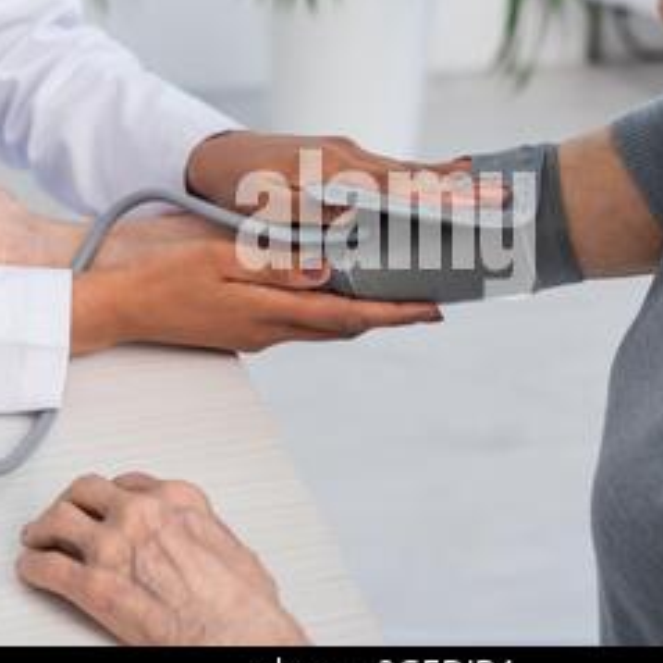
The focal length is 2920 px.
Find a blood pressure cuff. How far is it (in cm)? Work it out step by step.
Position in the image: (470, 242)
Endpoints: (331, 287), (564, 212)
Apparent span = sqrt((564 - 331)^2 + (287 - 212)^2) = 245 px
Physical span: about 14.5 cm
Distance = focal length * physical span / apparent span = 2920 * 14.5 / 245 = 172.8 cm
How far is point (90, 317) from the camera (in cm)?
164.3
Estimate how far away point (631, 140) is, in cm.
173.1
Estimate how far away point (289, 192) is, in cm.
175.7
